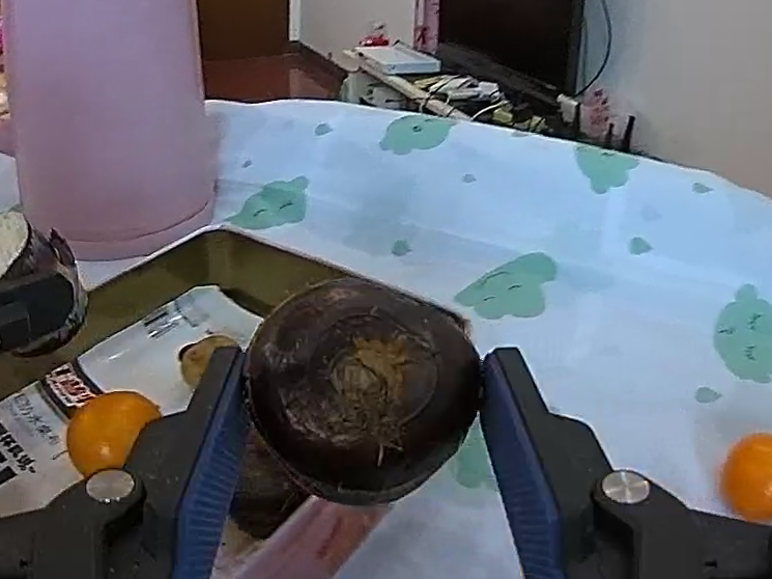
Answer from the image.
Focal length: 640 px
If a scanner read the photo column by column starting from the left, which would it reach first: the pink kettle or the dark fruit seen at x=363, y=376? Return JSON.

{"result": "the pink kettle"}

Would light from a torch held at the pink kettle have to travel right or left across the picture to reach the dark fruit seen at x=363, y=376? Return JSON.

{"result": "right"}

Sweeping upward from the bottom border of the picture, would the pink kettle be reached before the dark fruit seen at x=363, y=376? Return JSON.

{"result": "no"}

